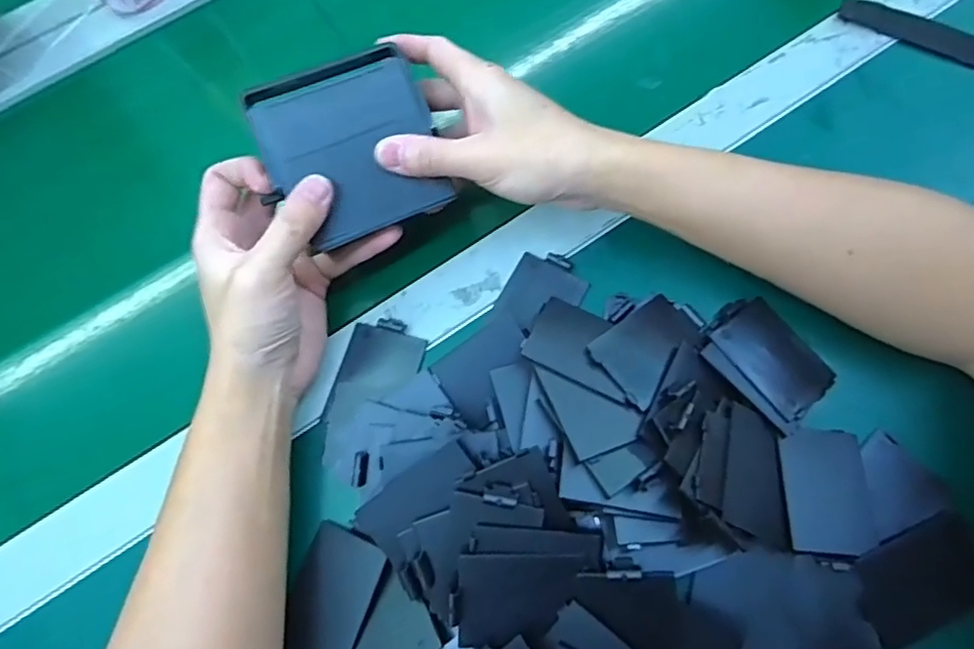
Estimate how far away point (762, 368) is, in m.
0.327
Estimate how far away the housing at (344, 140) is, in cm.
33.7
